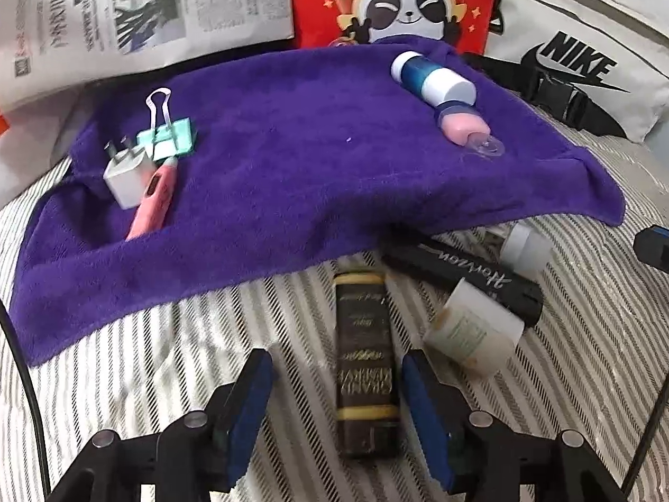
Which has the lower depth value, the purple towel at column 288, row 182 or the pale cylindrical tube at column 473, row 335?
pale cylindrical tube
Before I do anything, I need to know how wide the dark brown bar-shaped box at column 367, row 362 is. Report lengths in centimetres. Just the number.
2.2
ok so the pink thermometer at column 150, row 198 and the blue-and-white bottle at column 431, row 76, which one is further away from the camera in this shot
blue-and-white bottle
